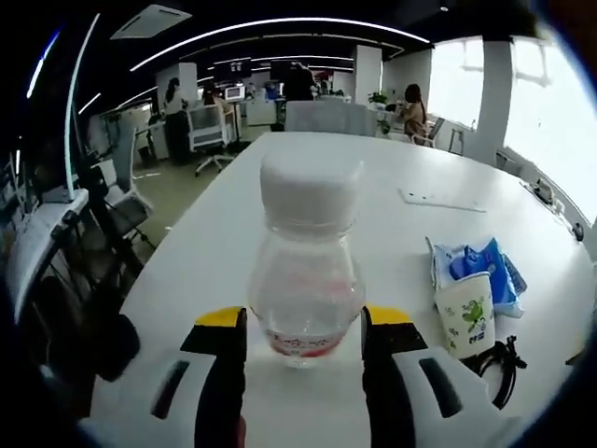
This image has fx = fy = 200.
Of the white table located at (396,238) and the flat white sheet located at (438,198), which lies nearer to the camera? the white table
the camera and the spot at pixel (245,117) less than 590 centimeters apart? Yes.
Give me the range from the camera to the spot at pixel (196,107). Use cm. It's 183 centimeters away.
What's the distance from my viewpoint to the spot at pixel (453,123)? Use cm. Roughly 246 centimeters.
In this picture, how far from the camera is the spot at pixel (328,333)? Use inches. 3 inches, roughly.
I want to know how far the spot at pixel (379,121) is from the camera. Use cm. Looks like 293 centimeters.
